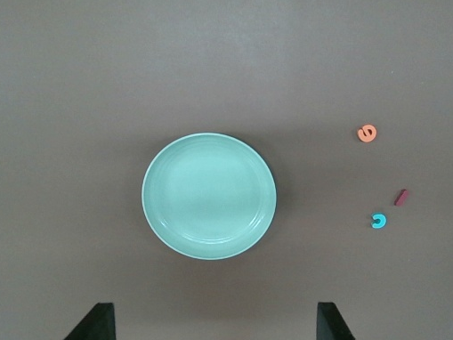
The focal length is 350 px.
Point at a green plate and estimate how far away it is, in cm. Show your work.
Pixel: (209, 196)
Opposite edges: (149, 166), (268, 226)
Span in the image = sqrt((268 - 149)^2 + (226 - 166)^2) = 133 px
Actual span ≈ 19.8 cm
Depth = focal length * actual span / span in the image = 350 * 19.8 / 133 = 52.1 cm
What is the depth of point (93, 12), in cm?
45.8
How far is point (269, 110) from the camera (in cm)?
49.9
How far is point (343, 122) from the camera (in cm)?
50.5
